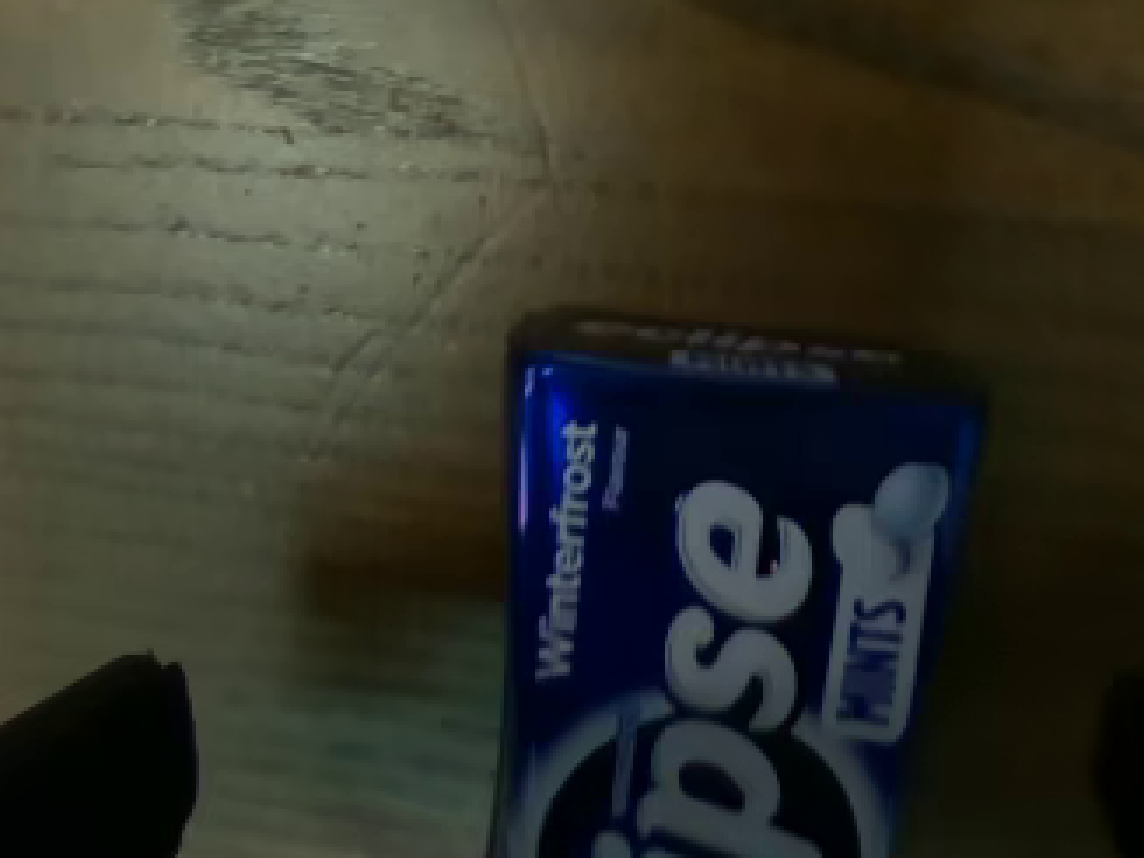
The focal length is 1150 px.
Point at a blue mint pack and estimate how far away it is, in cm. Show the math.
Location: (739, 464)
Edges: (510, 623), (932, 645)
Apparent span = √((932 − 510)² + (645 − 623)²) = 423 px
Physical span ≈ 3.4 cm
Depth = focal length × physical span / apparent span = 1150 × 3.4 / 423 = 9.2 cm
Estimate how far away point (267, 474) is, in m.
0.115
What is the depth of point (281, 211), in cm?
11.2
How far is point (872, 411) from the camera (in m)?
0.090
